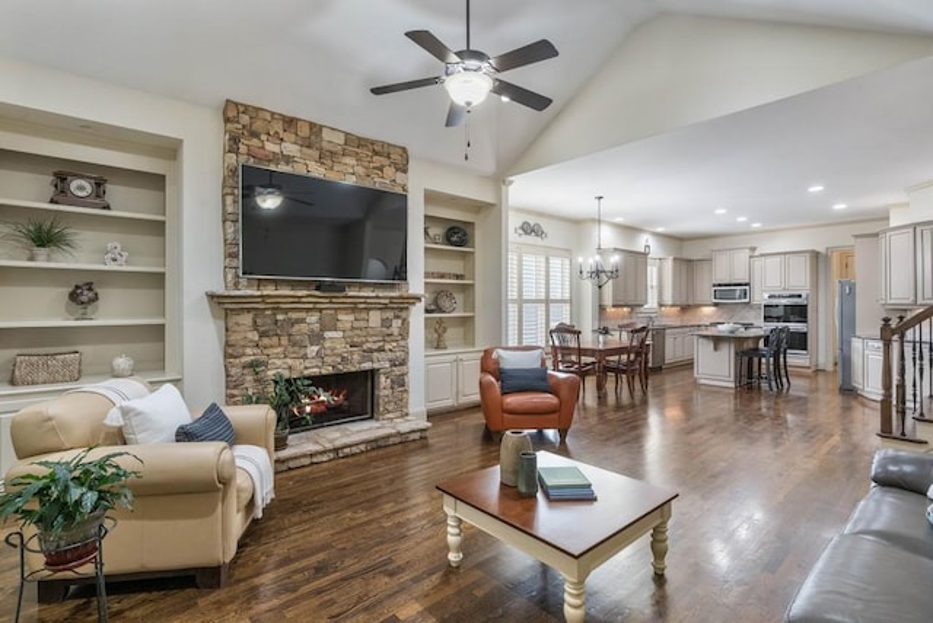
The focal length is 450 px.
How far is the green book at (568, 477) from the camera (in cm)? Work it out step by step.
Edges: (538, 478), (588, 478)
True span ~ 25.2 cm
Span in pixels = 588 - 538 = 50 px
Depth = focal length * true span / span in pixels = 450 * 25.2 / 50 = 226.8 cm
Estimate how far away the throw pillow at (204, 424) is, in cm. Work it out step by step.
Edges: (175, 434), (234, 434)
True span ~ 34.4 cm
Span in pixels = 234 - 175 = 59 px
Depth = focal length * true span / span in pixels = 450 * 34.4 / 59 = 262.4 cm
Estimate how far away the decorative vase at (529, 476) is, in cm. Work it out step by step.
Edges: (528, 451), (528, 496)
True span ~ 22.2 cm
Span in pixels = 496 - 451 = 45 px
Depth = focal length * true span / span in pixels = 450 * 22.2 / 45 = 222.0 cm
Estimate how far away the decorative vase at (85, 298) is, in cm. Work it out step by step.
Edges: (84, 282), (84, 319)
True span ~ 30.8 cm
Span in pixels = 319 - 282 = 37 px
Depth = focal length * true span / span in pixels = 450 * 30.8 / 37 = 374.6 cm
